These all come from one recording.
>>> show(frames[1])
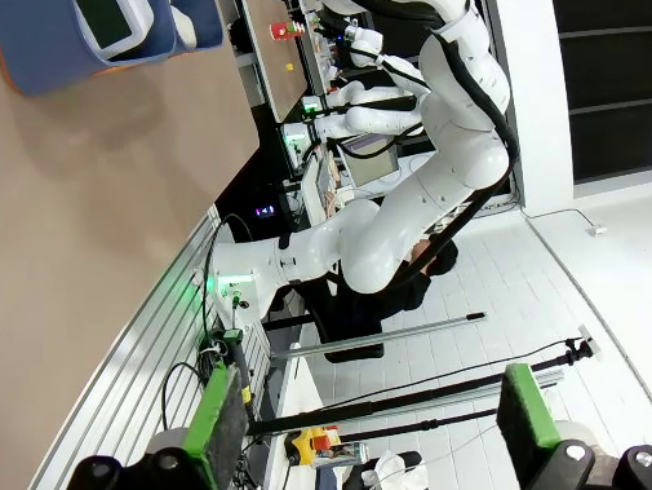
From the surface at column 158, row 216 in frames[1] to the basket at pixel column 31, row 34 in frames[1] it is 11.7 in.
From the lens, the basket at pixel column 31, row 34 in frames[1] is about 11.6 in away.
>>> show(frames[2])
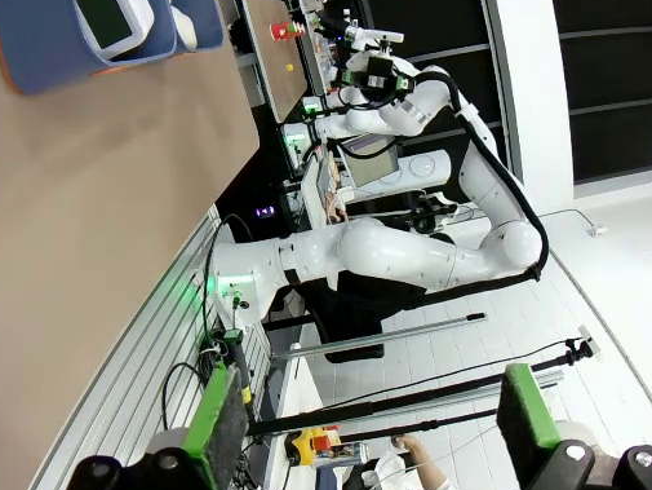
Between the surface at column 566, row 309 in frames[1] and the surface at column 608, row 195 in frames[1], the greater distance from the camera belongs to the surface at column 608, row 195 in frames[1].
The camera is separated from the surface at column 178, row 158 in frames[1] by 25.5 in.
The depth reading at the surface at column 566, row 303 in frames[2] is 119.1 in.
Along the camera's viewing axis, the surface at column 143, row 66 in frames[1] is 22.6 in out.
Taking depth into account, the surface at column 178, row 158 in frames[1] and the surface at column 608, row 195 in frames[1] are 177.3 in apart.
